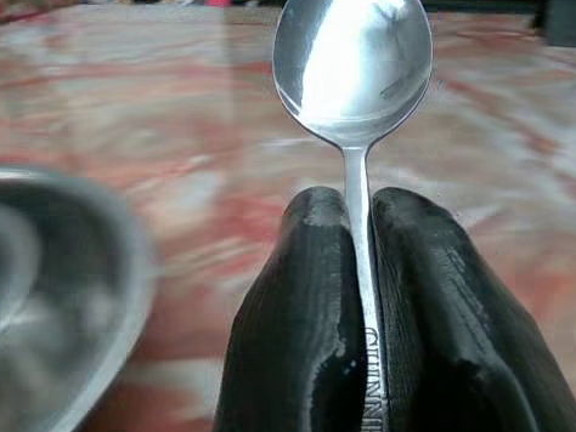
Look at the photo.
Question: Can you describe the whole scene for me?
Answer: Two dark, ridged gripper fingers hold a silver spoon by its handle, with the bowl of the spoon pointing away. Behind it is a blurry surface with a red, white and beige marbled pattern. Part of a round, shiny metal dish shows at the left edge.

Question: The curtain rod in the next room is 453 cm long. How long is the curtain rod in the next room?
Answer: The curtain rod in the next room is 453 cm long.

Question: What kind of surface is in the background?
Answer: A reddish and beige marbled surface

Question: how far away is the spoon located at [354, 46] from the camera in this shot
Answer in inches. No need to be exact. Use a full sentence.
Answer: From where the picture was taken, the spoon located at [354, 46] is about 5 inches away.

Question: Depth reading at the surface at [450, 197]? Answer in inches. No need to be exact. Use a full sentence.
Answer: The distance from the camera to the surface at [450, 197] comes out to 11 inches.

Question: Is distance camera to the surface at [221, 416] smaller than 1 inch? Write 1 for yes and 0 for no.
Answer: 0

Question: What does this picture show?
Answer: A shiny metal spoon is held upright between two black gripper fingers, with part of a round metal dish at the left.

